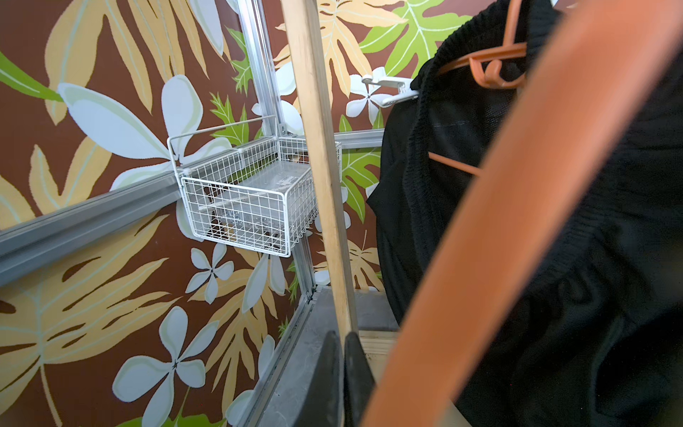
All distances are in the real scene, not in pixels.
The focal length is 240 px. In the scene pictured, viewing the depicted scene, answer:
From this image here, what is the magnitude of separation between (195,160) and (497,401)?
0.480 meters

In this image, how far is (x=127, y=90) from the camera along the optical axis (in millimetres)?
274

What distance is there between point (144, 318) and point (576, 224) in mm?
432

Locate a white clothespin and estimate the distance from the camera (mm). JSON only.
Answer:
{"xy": [403, 97], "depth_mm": 274}

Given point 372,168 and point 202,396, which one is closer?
point 202,396

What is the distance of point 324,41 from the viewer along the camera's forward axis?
46.0cm

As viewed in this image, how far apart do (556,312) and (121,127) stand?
1.467 ft

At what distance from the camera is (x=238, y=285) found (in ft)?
1.514

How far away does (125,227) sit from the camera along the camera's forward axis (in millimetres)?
275

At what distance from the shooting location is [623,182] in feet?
0.426

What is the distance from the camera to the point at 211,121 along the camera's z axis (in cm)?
39.3

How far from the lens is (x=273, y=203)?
0.282m

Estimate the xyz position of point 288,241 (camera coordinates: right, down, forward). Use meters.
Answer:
(-0.061, 0.034, 0.288)

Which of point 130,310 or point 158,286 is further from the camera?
point 158,286

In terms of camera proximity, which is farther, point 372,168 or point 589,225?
point 372,168

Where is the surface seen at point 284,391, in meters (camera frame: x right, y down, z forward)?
(-0.106, 0.327, 0.463)

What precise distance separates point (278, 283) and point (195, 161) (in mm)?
345

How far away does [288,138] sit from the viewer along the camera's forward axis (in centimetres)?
52.1
